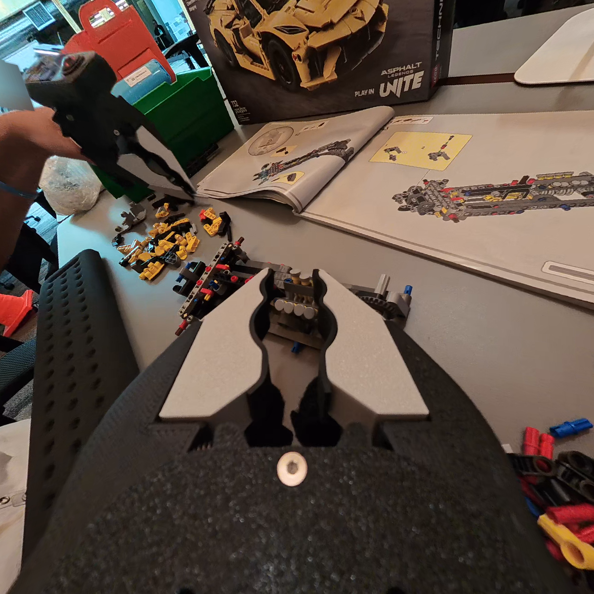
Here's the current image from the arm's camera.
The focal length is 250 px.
- What distance is the spot at pixel 180,13 from the camera at?
- 408.6 cm
- What's the camera depth reading for the spot at pixel 376,351?
- 8.1 cm
- how far away is the spot at pixel 214,142 from the camera in this shot
- 53.0 cm
